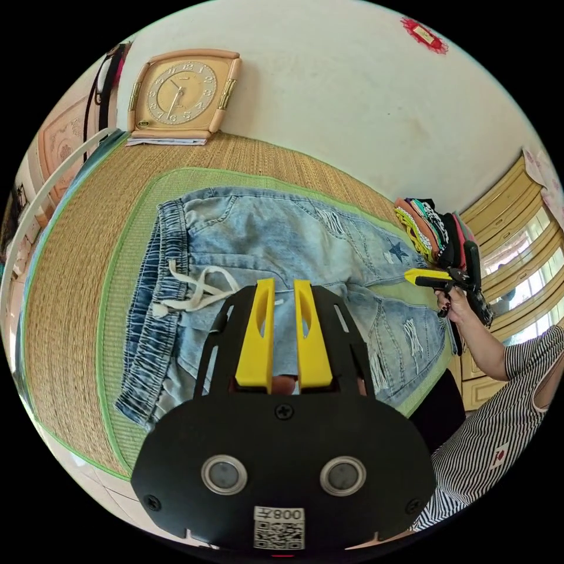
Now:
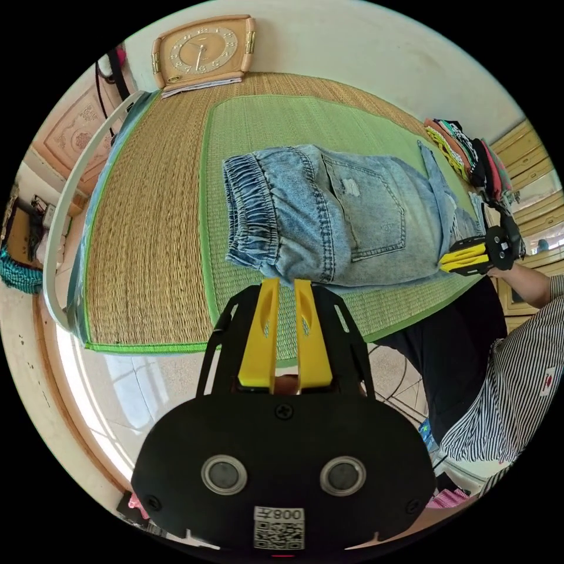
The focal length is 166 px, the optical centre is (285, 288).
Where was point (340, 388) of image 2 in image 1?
on the gripper
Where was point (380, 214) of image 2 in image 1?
hidden
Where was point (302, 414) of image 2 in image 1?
on the gripper
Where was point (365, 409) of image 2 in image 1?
on the gripper
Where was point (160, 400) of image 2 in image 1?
out of view
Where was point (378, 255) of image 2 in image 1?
hidden
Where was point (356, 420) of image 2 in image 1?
on the gripper
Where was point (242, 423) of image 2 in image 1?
on the gripper
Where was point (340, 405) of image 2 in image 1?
on the gripper
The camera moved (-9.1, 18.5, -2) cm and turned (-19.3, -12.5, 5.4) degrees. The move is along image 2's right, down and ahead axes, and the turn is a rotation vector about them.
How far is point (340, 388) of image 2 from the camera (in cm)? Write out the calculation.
Match in image 1: it moves with the camera, so can't triangulate
Estimated depth: about 5.8 cm
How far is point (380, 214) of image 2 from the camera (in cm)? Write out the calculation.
Match in image 1: hidden, so can't triangulate
Estimated depth: about 27.3 cm
